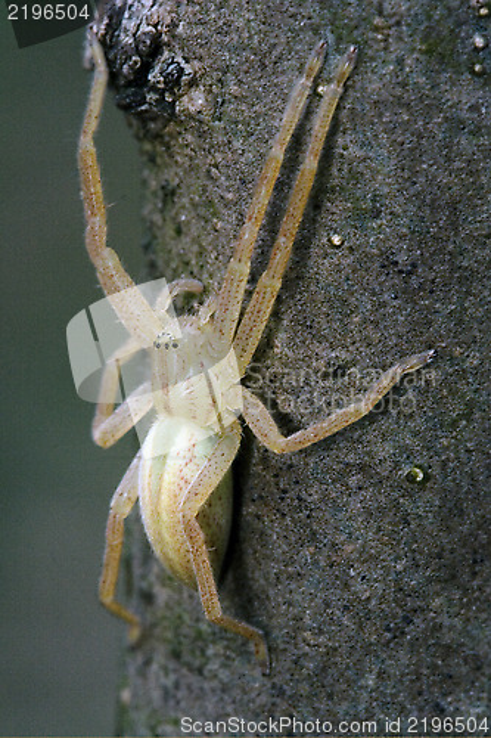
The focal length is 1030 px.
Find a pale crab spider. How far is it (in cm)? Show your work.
Position in the image: (202, 346)
Endpoints: (136, 633), (317, 45)
Apparent size = √((317 − 136)² + (633 − 45)²) = 615 px
Physical size ≈ 3.3 cm
Distance from the camera = focal length × physical size ÷ apparent size = 1030 × 3.3 ÷ 615 = 5.5 cm
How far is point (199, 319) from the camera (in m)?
0.054
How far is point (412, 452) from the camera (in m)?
0.047
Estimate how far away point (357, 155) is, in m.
0.046
